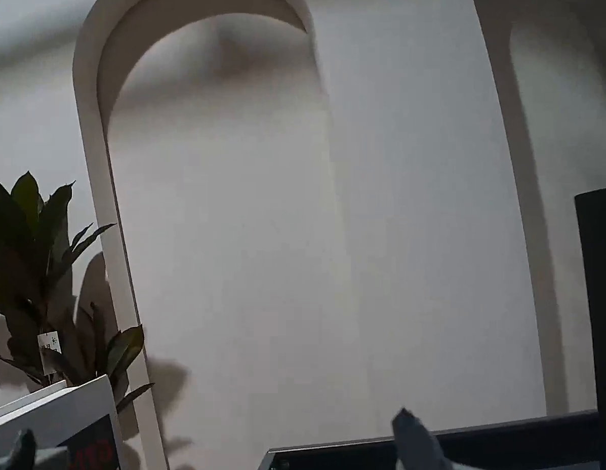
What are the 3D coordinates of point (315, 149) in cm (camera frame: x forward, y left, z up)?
(174.7, -4.5, 29.3)

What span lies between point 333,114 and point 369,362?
761 millimetres

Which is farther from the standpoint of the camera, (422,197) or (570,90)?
(570,90)

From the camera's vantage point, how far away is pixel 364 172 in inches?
60.87

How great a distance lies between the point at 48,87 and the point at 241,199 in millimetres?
754

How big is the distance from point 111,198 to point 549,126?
1520 millimetres

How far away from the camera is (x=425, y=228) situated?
5.018ft

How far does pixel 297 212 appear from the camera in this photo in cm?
173.3

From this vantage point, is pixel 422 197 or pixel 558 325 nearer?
pixel 422 197

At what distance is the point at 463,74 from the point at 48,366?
1532 mm

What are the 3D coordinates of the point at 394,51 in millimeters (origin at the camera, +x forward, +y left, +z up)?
(1571, -279, 555)

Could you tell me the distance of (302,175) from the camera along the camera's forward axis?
5.716 ft

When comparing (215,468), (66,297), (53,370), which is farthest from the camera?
(215,468)

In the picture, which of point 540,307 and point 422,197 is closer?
point 422,197

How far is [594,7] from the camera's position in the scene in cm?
176.4

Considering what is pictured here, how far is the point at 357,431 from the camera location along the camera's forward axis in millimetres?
1665

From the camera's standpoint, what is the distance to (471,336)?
150.2 cm

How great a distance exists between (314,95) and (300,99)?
0.155 feet

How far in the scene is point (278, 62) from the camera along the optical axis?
177.5 cm

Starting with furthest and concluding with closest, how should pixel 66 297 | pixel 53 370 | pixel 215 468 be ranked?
1. pixel 215 468
2. pixel 66 297
3. pixel 53 370

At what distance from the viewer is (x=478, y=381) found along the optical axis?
149.0 centimetres

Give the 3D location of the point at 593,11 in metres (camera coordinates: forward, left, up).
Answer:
(1.762, -1.028, 0.799)

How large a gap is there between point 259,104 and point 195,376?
0.989 meters
